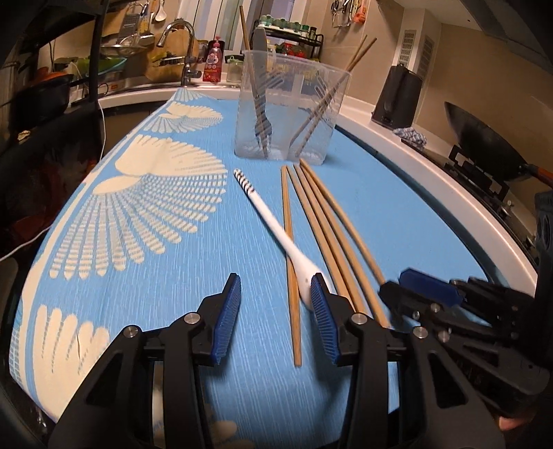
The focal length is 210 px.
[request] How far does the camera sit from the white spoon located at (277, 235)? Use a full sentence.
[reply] From the look of it, the white spoon located at (277, 235) is 16.9 cm from the camera.
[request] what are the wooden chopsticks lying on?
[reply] they're lying on the blue cloth with the cream pattern.
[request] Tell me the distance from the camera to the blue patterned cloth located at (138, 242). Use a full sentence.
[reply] The distance from the camera to the blue patterned cloth located at (138, 242) comes out to 13.8 cm.
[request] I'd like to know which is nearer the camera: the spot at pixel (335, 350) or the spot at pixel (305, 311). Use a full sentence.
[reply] Of the spot at pixel (335, 350) and the spot at pixel (305, 311), the lower depth value goes to the spot at pixel (335, 350).
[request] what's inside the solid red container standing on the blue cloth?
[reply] the container on the blue cloth is clear, not red, and it has long utensils in it.
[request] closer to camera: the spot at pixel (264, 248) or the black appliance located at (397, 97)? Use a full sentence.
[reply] Looking at the spot at pixel (264, 248) and the black appliance located at (397, 97), what sits nearer the lens is the spot at pixel (264, 248).
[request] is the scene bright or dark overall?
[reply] bright
